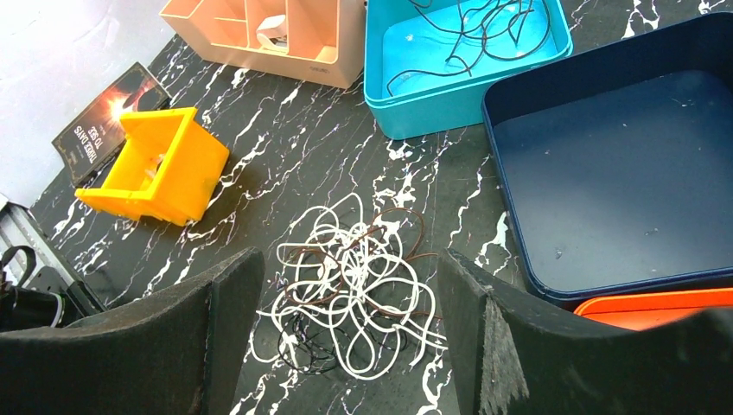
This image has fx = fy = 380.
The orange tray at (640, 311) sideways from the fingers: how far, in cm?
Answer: Probably 19.2 cm to the right.
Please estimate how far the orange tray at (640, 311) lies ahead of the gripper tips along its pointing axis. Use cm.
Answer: 2.4 cm in the pointing direction.
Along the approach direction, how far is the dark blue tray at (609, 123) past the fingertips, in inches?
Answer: 6.9 in ahead.
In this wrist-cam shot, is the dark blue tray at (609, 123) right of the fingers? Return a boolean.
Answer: true
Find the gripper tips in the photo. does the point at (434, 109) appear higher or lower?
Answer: The point at (434, 109) is higher in the photo.
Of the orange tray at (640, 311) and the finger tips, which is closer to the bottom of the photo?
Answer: The orange tray at (640, 311) is closer to the bottom edge than the finger tips.
